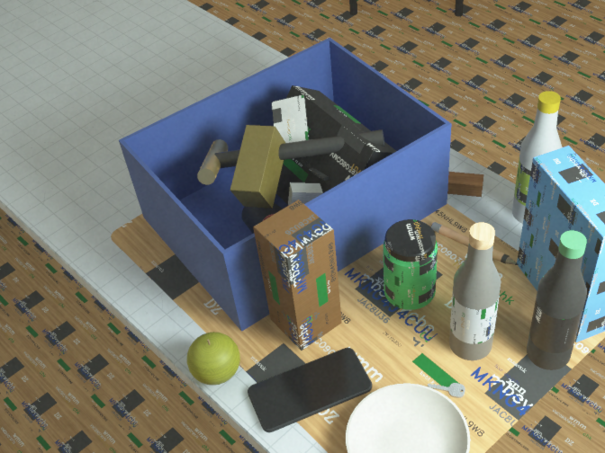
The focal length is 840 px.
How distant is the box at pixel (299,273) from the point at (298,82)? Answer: That's roughly 0.46 m.
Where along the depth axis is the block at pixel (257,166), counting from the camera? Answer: Its depth is about 1.22 m.
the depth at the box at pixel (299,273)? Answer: Around 1.07 m.
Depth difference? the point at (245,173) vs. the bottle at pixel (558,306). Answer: Looks like 0.20 m.
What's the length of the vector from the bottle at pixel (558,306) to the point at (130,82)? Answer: ~0.99 m
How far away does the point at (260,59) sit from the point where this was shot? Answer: 1.67 m.
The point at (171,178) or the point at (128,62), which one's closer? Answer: The point at (171,178), I think.
